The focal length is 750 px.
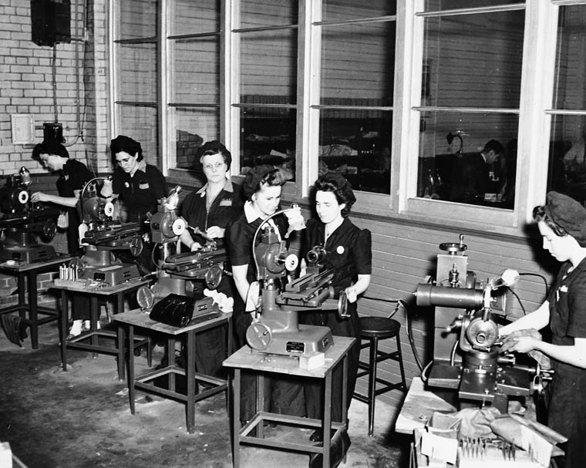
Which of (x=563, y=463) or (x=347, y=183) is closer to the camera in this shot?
(x=563, y=463)

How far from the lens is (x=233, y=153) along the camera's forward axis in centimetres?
635

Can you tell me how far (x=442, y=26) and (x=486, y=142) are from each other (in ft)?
3.27

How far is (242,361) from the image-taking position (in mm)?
3885

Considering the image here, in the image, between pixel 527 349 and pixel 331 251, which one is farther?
pixel 331 251

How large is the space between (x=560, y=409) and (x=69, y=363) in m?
4.15

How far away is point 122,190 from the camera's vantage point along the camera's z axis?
250 inches

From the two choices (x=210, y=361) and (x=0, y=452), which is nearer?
(x=0, y=452)

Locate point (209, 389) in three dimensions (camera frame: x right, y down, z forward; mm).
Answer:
(-561, 1045, 5012)

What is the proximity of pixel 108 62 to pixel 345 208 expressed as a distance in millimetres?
4088

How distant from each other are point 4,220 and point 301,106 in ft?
8.81

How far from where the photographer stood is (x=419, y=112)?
4.98m

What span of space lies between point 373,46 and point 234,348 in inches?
104

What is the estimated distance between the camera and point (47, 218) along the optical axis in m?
6.64

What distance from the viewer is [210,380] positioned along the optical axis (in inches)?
198

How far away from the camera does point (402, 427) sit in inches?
122

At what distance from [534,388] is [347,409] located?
1.57 m

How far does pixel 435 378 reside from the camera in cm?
324

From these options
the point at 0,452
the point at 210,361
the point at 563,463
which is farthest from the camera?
the point at 210,361

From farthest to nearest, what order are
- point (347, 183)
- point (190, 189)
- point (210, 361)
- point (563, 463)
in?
point (190, 189)
point (210, 361)
point (347, 183)
point (563, 463)

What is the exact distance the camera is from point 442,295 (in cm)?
335

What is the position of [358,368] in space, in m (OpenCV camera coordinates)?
(0.44, 0.90, 5.01)

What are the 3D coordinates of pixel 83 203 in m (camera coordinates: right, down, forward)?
(-1.60, -0.24, 5.73)
